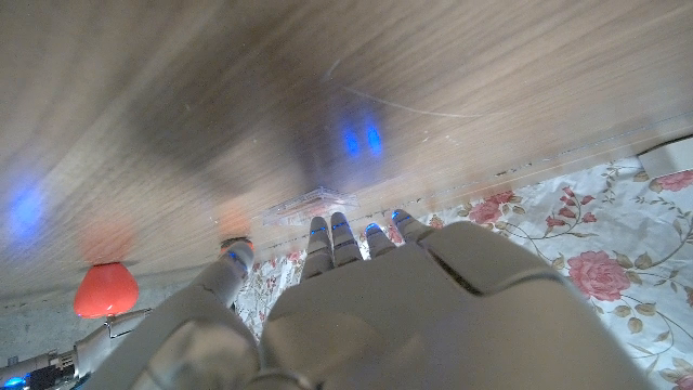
Input: Is the surface at (166, 189) less than 6.3 centimeters out from the lens? Yes or no?
Output: no
Input: The surface at (166, 189) from the surface at (253, 141), distance?
Output: 6.9 centimeters
Input: Report the depth value at the surface at (230, 126).
Output: 9.9 centimeters
Input: what is distance of the surface at (220, 42) to the camera
Output: 6.5 centimeters
Input: Please tell me the depth of the surface at (521, 199) as seen from the camera.
Output: 52.4 centimeters
